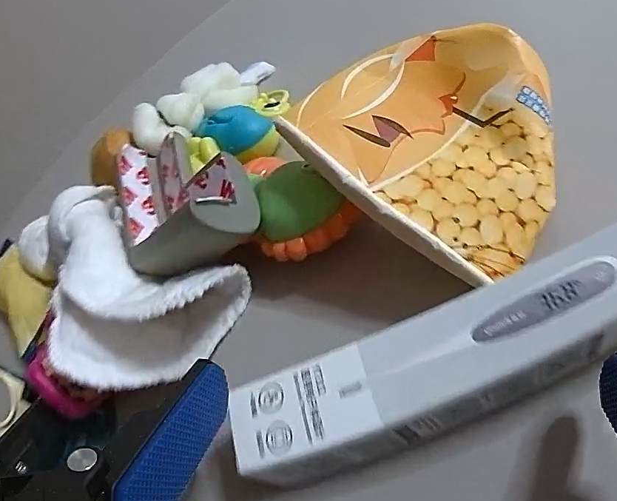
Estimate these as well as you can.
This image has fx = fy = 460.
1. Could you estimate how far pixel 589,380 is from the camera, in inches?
~4.3 in
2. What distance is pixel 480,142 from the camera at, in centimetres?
~14.1 cm
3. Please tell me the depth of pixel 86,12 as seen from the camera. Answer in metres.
~0.360 m
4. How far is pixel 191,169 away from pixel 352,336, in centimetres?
~9.6 cm
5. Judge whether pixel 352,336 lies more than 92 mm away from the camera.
yes
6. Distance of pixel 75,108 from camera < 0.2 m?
no
